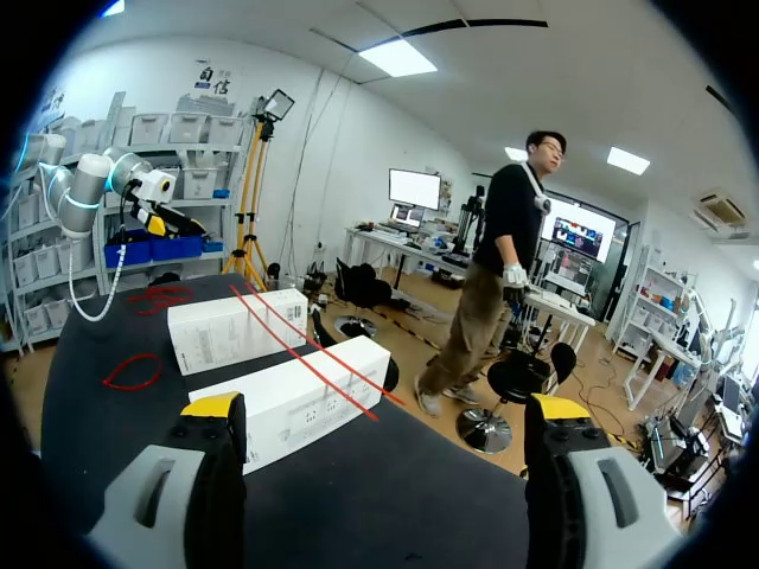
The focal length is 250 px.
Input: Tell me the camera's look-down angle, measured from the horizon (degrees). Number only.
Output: 19
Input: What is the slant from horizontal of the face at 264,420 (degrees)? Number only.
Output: 87
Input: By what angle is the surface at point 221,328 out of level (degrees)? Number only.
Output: 89
